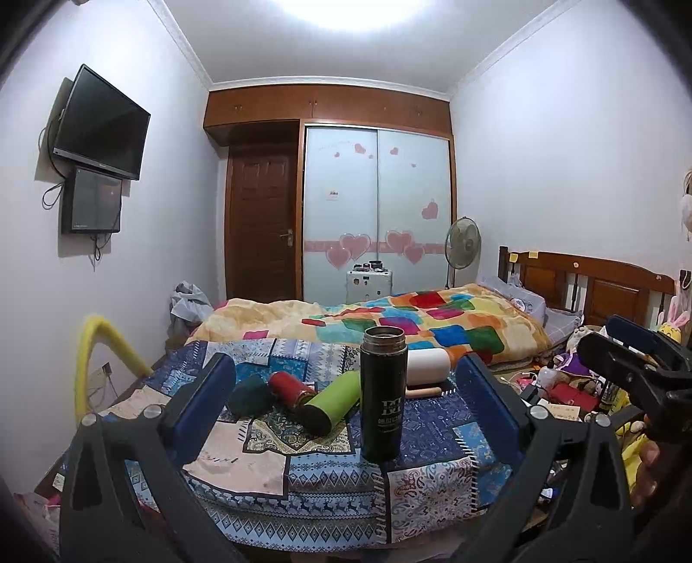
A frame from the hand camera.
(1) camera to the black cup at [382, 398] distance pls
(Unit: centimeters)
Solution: Roughly 31.3 centimetres.
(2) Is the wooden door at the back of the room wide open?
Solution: No, it is closed.
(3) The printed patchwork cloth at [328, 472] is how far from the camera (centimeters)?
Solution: Roughly 29.5 centimetres.
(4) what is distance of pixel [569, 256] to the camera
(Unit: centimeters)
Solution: Roughly 109.3 centimetres.
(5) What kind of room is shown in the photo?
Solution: It is a bedroom.
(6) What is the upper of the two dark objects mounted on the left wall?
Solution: It is a flat-screen television.
